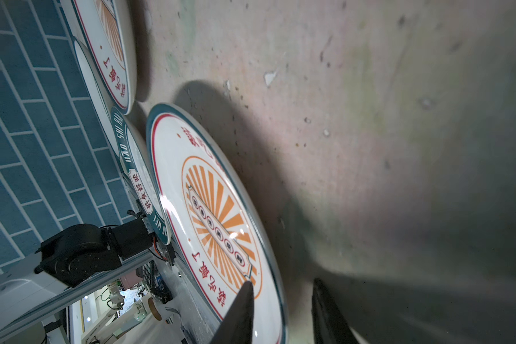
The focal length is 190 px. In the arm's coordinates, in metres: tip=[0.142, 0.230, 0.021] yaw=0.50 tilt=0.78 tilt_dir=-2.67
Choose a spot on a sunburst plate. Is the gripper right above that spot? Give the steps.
Sunburst plate: pixel (220, 214)
Going straight down, the gripper lands at: (294, 271)
Error right in the image: about -0.063 m
Error up in the image: about 0.006 m
Image right, in the arm's axes = (cos(yaw), sin(yaw)) = (cos(0.50), sin(0.50)) = (0.878, 0.479)
Image up, in the arm's axes = (-sin(yaw), cos(yaw)) = (-0.479, 0.878)
Move = error right * image right + error up * image up = -0.063 * (0.878, 0.479) + 0.006 * (-0.479, 0.878) = (-0.058, -0.025) m
Target = tip + move = (0.142, 0.230) + (-0.058, -0.025) = (0.084, 0.205) m
Distance to move = sqrt((-0.058)^2 + (-0.025)^2) = 0.063 m
Lined up (within 0.02 m)? 0.063 >= 0.02, so no
